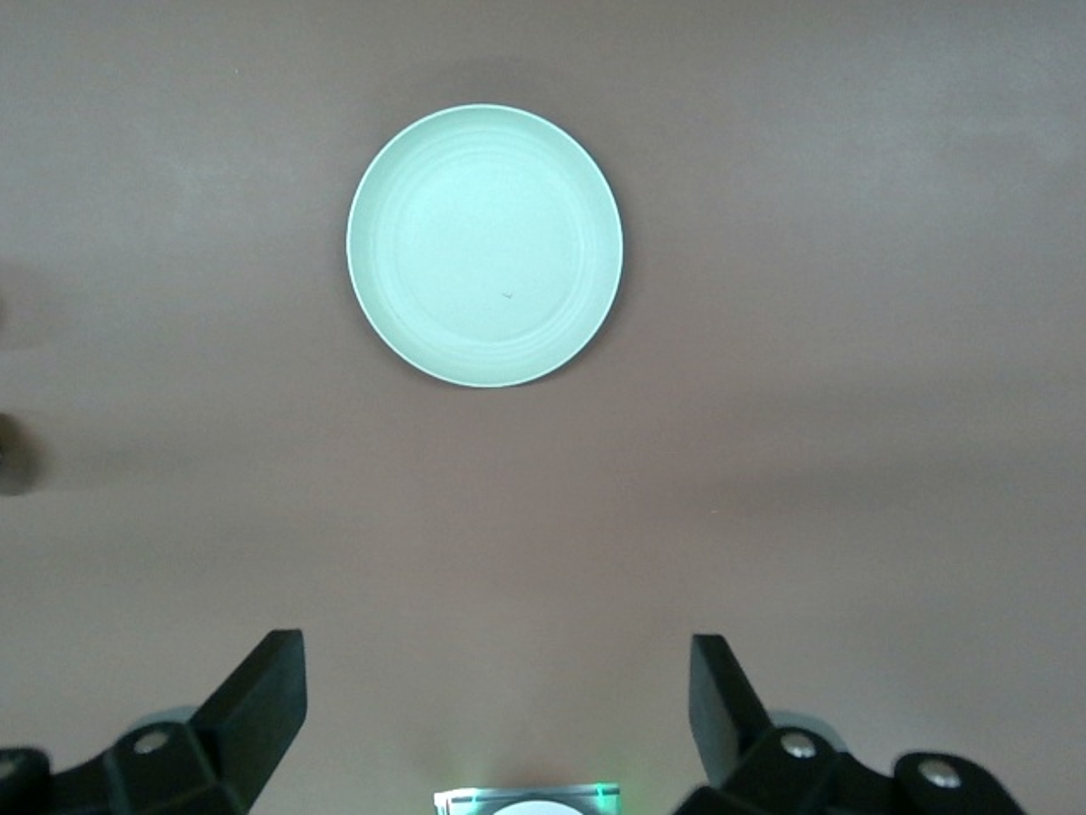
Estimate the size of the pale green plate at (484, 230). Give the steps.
Real span ~ 22.6 cm
Edge pixels: (484, 106), (484, 386)
Span in the image = 386 - 106 = 280 px
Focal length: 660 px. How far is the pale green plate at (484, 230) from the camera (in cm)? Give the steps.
Distance from the camera = focal length * real span / span in the image = 660 * 22.6 / 280 = 53.3 cm
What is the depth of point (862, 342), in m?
0.578
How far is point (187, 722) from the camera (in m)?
0.113
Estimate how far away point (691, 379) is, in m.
0.585
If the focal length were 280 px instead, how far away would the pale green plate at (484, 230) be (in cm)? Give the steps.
Distance from the camera = focal length * real span / span in the image = 280 * 22.6 / 280 = 22.6 cm
